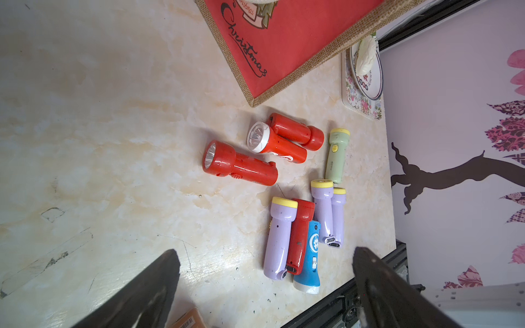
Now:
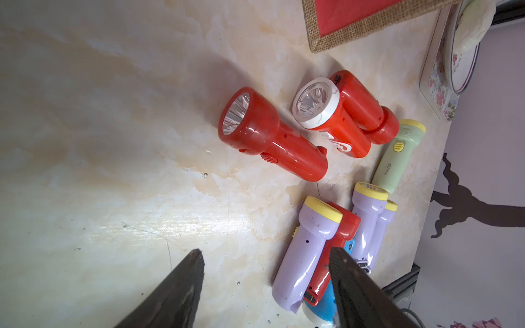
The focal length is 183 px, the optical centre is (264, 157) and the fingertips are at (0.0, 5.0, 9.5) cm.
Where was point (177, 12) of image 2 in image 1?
[169, 112]
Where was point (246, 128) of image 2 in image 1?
[215, 162]
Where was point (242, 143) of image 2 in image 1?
[216, 170]
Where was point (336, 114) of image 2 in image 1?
[271, 140]
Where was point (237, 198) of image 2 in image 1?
[223, 207]
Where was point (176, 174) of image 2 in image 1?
[182, 198]
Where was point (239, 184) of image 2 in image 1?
[223, 198]
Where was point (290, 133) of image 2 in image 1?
[246, 159]
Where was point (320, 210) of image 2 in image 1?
[280, 202]
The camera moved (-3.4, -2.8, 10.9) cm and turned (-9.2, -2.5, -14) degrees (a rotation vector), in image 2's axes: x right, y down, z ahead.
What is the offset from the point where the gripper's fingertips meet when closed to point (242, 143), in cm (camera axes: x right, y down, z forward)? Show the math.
In image 1: (216, 170)
Lens distortion: small
Corrected for the turn = (216, 170) rotated by (9.2, 2.5, 14) degrees = (226, 130)
Disparity in x = 226 - 242 = -16 px
Pixels from centre = 226 - 264 = -38 px
Depth = (focal length × move right - pixels from centre × move ahead) / disparity = (183 × (-3.4) - (-38) × 10.9) / (-16) = (-622.2 - (-414.2)) / (-16) = -208 / (-16) = 13.0 cm
Right of the camera = (x - centre x) × depth / focal length = (242 - 264) × 13.0 / 183 = -1.6 cm
Down from the camera = (y - centre y) × depth / focal length = (143 - 157) × 13.0 / 183 = -1.0 cm
From the fingertips = (right, down, depth) - fingertips = (-1.6, -1.0, 13.0) - (0.0, 5.0, 9.5) = (-1.6, -6.0, 3.5) cm
Would the fingertips close on that exact spot? no
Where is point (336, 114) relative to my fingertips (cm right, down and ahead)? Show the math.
In image 1: (271, 140)
Lens distortion: small
Corrected for the turn = (271, 140) rotated by (9.2, 2.5, 14) degrees = (287, 113)
Disparity in x = 287 - 336 = -49 px
Pixels from centre = 287 - 264 = 23 px
Depth = (focal length × move right - pixels from centre × move ahead) / disparity = (183 × (-3.4) - 23 × 10.9) / (-49) = (-622.2 - 250.7) / (-49) = -872.9 / (-49) = 17.8 cm
Right of the camera ≈ 6.9 cm
Down from the camera ≈ -3.9 cm
From the fingertips = (right, down, depth) - fingertips = (6.9, -3.9, 17.8) - (0.0, 5.0, 9.5) = (6.9, -8.9, 8.3) cm
Would the fingertips close on that exact spot? no
